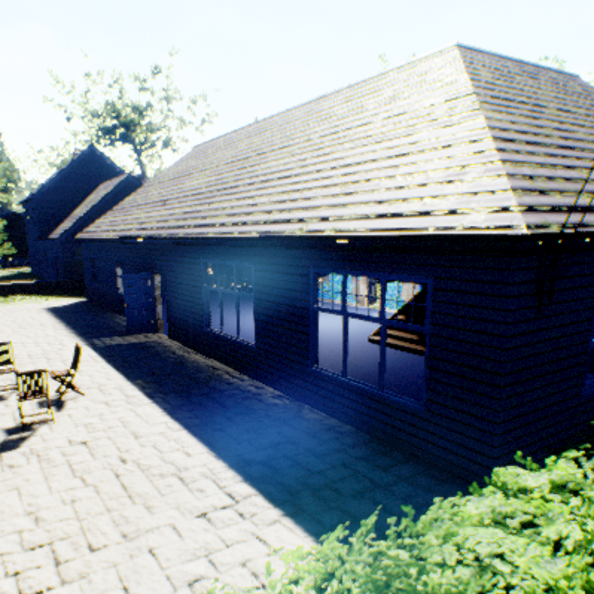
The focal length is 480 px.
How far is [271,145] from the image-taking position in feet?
51.5

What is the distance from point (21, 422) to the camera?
8420 mm

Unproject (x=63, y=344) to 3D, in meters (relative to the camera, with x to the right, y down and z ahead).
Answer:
(-7.90, 1.60, 15.27)

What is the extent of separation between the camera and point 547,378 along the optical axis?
22.9 ft

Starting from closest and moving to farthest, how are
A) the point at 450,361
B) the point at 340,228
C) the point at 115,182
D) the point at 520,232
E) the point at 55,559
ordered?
the point at 55,559 → the point at 520,232 → the point at 450,361 → the point at 340,228 → the point at 115,182

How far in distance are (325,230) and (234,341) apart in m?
4.72

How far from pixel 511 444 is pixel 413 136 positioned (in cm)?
594

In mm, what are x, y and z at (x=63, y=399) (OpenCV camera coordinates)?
(-5231, 2287, 9995)

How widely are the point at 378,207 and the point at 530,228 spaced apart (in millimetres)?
2798

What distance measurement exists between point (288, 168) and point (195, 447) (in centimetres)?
781

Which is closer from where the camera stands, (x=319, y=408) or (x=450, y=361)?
(x=450, y=361)

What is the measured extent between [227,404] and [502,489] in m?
7.10

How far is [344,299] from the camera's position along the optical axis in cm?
867

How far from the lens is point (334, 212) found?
9.11 m

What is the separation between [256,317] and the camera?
36.8ft

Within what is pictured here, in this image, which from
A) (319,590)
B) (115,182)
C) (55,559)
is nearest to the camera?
(319,590)

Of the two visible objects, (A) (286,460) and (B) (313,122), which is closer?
(A) (286,460)

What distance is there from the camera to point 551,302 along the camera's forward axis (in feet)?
20.9

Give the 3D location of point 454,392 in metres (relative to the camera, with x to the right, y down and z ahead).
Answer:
(2.21, 1.38, 6.93)

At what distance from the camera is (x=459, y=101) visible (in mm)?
9712

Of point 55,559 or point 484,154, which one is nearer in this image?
point 55,559

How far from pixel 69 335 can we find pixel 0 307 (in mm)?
10141

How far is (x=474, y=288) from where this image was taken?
661 centimetres
